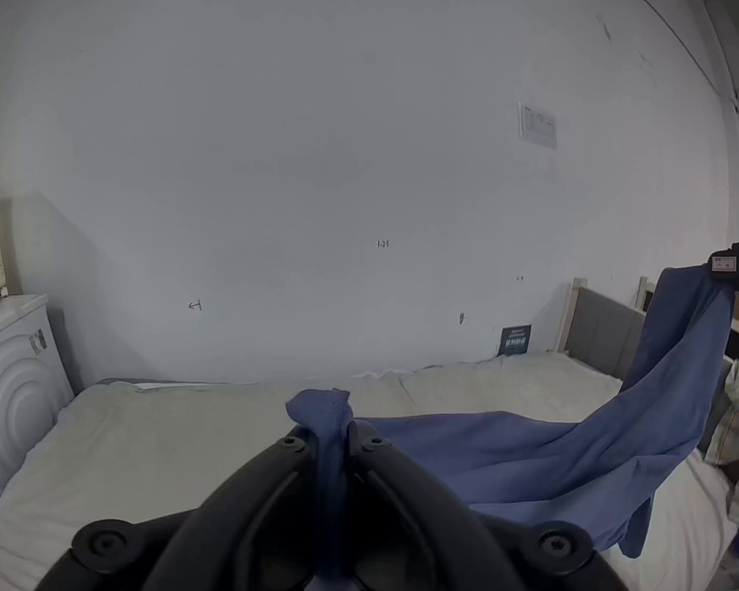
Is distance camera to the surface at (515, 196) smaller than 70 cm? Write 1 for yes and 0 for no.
0
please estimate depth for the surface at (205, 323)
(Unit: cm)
About 93.3 cm.
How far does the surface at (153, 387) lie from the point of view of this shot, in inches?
About 31.6 in.
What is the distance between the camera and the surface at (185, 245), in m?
About 0.842 m.
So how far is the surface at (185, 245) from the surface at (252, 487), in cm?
About 98.4 cm.
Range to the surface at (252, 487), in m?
About 0.065 m.
